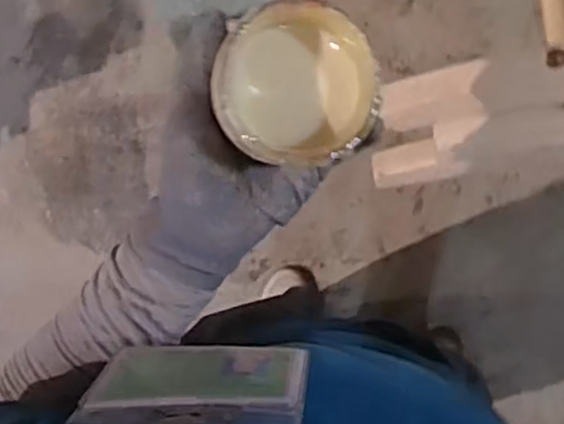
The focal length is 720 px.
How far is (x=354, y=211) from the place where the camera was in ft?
4.887

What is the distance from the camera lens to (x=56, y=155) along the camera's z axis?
5.246ft

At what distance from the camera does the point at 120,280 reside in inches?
16.31

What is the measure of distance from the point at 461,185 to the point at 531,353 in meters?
0.366

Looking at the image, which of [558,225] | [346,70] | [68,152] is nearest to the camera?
[346,70]

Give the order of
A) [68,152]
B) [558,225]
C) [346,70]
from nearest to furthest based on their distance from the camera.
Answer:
[346,70] → [558,225] → [68,152]

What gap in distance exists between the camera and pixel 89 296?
1.414 ft

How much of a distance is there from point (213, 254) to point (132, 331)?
7.2 centimetres

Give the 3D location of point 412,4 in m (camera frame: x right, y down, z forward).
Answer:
(0.271, -0.430, 1.497)

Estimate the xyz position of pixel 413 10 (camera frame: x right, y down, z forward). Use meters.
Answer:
(0.273, -0.417, 1.500)

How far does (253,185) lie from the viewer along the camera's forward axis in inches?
15.90

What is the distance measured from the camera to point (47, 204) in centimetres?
160.5

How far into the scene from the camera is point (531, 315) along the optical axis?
57.86 inches

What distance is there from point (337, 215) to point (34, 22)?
31.52 inches

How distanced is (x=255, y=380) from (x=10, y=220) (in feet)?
4.668

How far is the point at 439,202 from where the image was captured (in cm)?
148.5

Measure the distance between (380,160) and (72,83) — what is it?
0.997 m

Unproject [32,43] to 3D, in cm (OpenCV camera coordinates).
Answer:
(-55.8, -37.6, 161.0)

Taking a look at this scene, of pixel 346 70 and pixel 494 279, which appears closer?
pixel 346 70

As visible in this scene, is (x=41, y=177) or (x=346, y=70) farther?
(x=41, y=177)

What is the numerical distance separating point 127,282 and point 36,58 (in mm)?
1334

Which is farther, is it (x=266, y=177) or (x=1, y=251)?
(x=1, y=251)

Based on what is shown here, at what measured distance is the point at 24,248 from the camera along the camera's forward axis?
1.635m
